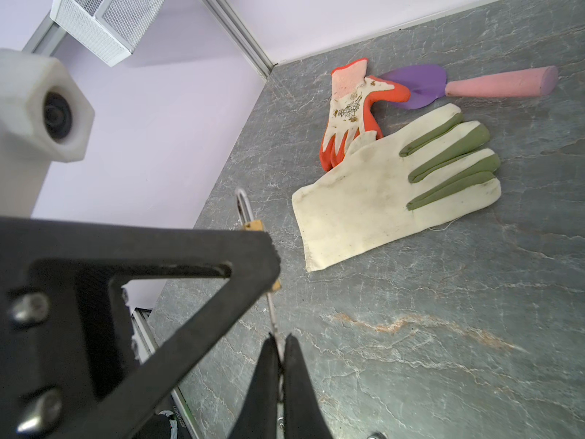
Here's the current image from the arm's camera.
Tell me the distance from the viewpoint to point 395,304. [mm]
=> Approximately 286mm
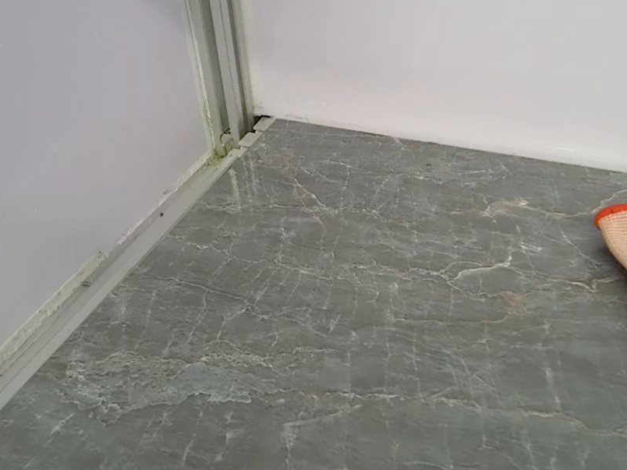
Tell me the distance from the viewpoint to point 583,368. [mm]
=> Approximately 246mm
